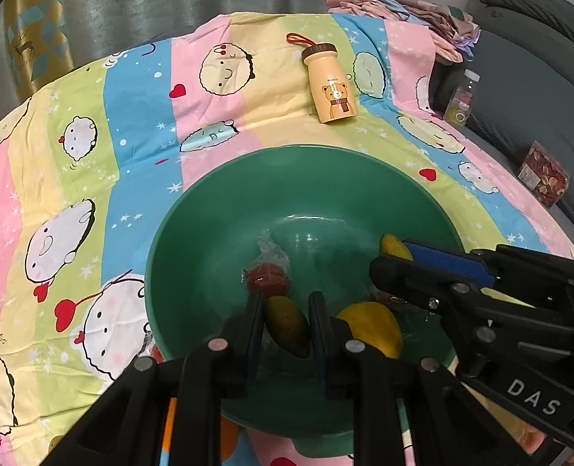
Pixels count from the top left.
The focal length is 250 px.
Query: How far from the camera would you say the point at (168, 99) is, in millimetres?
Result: 321 millimetres.
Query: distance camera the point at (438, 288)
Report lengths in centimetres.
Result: 8.6 centimetres.
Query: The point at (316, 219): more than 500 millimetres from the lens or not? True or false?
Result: False.
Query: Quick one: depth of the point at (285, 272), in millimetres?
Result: 195 millimetres.
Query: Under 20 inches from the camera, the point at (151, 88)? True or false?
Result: True.
